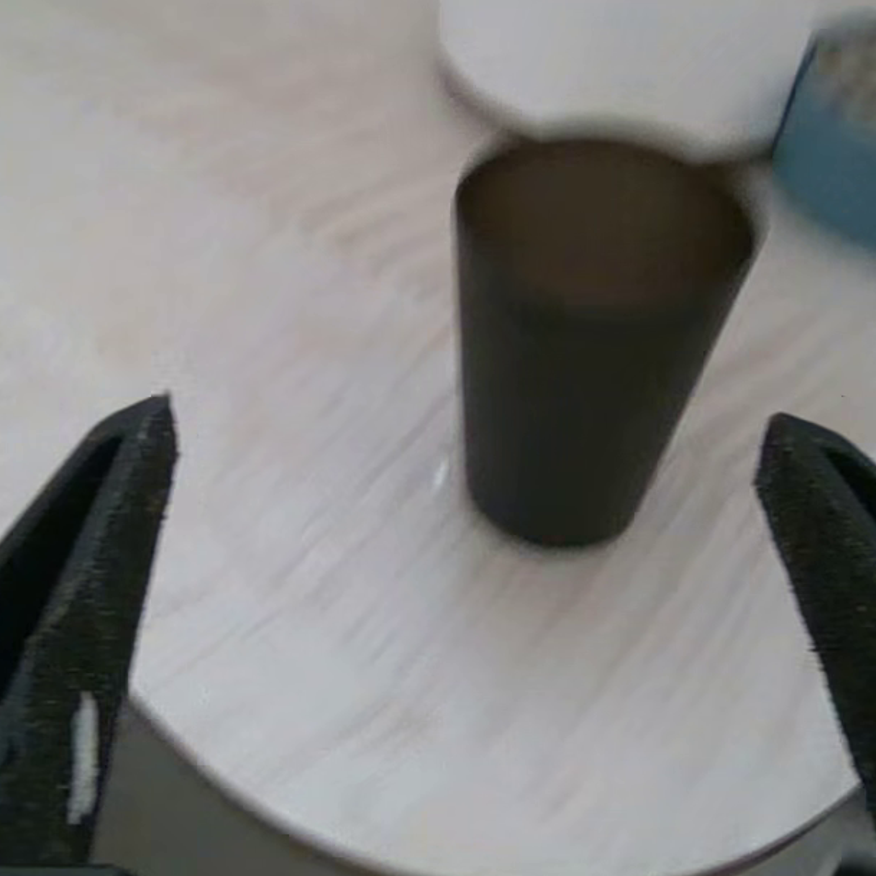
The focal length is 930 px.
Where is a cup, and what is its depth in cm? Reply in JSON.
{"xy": [589, 332], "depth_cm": 22.2}
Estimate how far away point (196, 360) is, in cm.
36.7
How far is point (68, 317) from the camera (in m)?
0.386
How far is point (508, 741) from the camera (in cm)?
26.5
